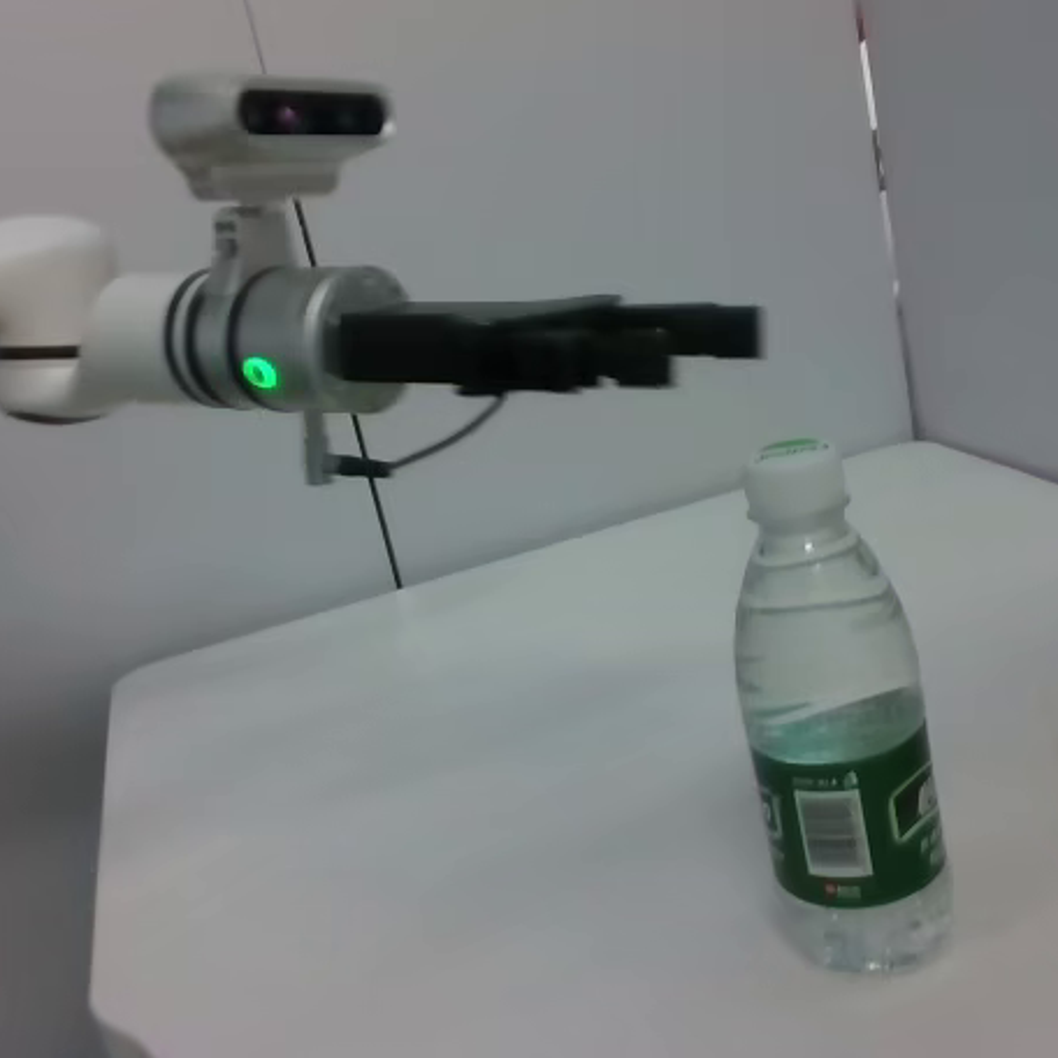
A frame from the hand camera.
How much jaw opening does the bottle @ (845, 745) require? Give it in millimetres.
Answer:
58 mm
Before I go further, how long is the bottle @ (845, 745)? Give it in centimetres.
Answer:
17.8 cm
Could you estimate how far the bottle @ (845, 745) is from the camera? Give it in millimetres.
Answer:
443 mm
